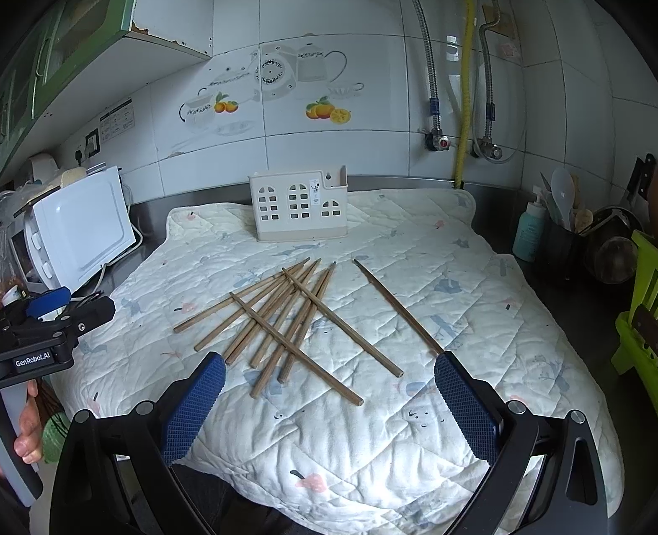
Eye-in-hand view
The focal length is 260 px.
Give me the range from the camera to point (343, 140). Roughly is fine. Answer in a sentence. Its depth is about 54 cm.
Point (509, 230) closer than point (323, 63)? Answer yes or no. No.
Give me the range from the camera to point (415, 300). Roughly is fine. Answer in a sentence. It's roughly 33 cm from the lens.
